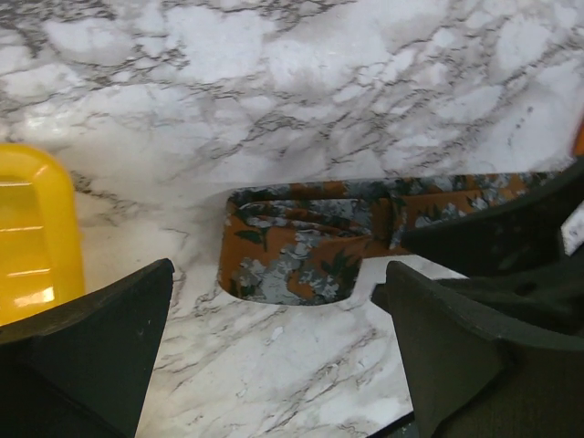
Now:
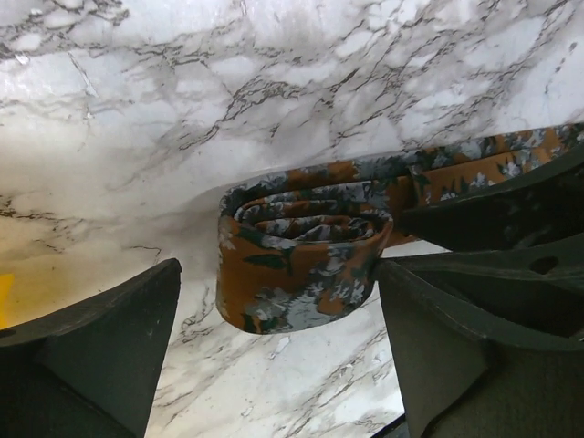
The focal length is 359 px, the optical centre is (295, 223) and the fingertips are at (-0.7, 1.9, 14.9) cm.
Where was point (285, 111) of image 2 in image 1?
[292, 138]
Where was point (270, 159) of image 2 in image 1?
[278, 173]
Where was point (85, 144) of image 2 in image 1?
[146, 147]
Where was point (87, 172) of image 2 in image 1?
[144, 167]
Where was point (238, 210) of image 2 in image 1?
[246, 204]
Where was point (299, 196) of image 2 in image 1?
[299, 205]
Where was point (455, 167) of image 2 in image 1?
[429, 196]
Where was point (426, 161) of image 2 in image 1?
[404, 187]
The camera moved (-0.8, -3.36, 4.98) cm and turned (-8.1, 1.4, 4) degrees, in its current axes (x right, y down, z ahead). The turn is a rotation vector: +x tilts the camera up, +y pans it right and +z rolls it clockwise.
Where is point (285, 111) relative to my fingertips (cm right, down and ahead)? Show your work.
Match in image 1: (292, 138)
Lens distortion: small
With the camera's turn undone = (292, 138) rotated by (8.1, -1.4, -4) degrees = (275, 83)
Shift in y = 83 - 111 = -28 px
Pixels from centre = 83 - 223 = -140 px
Depth = (focal length * move down - pixels from centre * move ahead) / shift = (359 * (-3.36) - (-140) * 4.98) / (-28) = (-1206.24 - (-697.2)) / (-28) = -509.04 / (-28) = 18.2 cm
Right of the camera = (x - centre x) * depth / focal length = (285 - 295) * 18.2 / 359 = -0.5 cm
Down from the camera = (y - centre y) * depth / focal length = (111 - 223) * 18.2 / 359 = -5.7 cm
From the fingertips = (right, down, depth) - fingertips = (-0.5, -5.7, 18.2) - (-0.7, 1.9, 14.9) = (0.2, -7.6, 3.3) cm
Would closing now pinch that exact spot? no
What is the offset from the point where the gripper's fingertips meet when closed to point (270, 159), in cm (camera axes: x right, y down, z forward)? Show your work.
Match in image 1: (278, 173)
Lens distortion: small
With the camera's turn undone = (278, 173) rotated by (8.1, -1.4, -4) degrees = (263, 121)
Shift in y = 121 - 159 = -38 px
Pixels from centre = 121 - 223 = -102 px
Depth = (focal length * move down - pixels from centre * move ahead) / shift = (359 * (-3.36) - (-102) * 4.98) / (-38) = (-1206.24 - (-507.96)) / (-38) = -698.28 / (-38) = 18.4 cm
Right of the camera = (x - centre x) * depth / focal length = (270 - 295) * 18.4 / 359 = -1.3 cm
Down from the camera = (y - centre y) * depth / focal length = (159 - 223) * 18.4 / 359 = -3.3 cm
From the fingertips = (right, down, depth) - fingertips = (-1.3, -3.3, 18.4) - (-0.7, 1.9, 14.9) = (-0.6, -5.2, 3.5) cm
Would closing now pinch that exact spot? no
